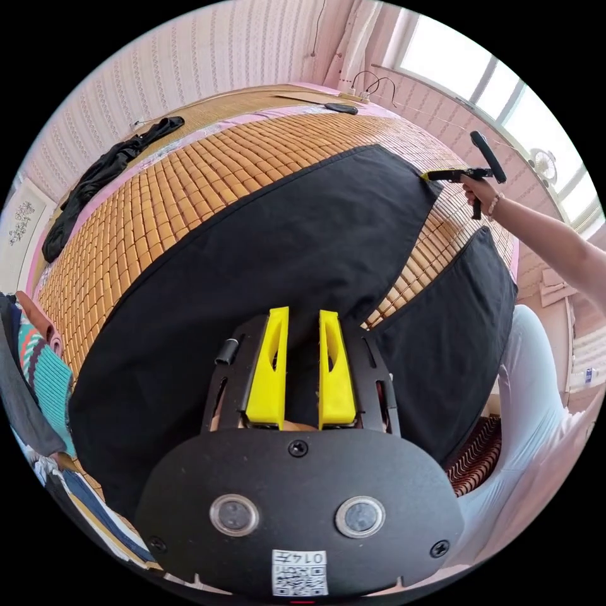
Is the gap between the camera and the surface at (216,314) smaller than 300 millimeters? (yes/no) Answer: yes
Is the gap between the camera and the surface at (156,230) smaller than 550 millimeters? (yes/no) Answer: yes
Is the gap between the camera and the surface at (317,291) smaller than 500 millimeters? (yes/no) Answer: yes
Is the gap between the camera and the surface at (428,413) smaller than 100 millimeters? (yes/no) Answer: no
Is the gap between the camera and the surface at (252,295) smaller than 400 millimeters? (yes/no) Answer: yes
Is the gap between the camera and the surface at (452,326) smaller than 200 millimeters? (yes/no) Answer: no
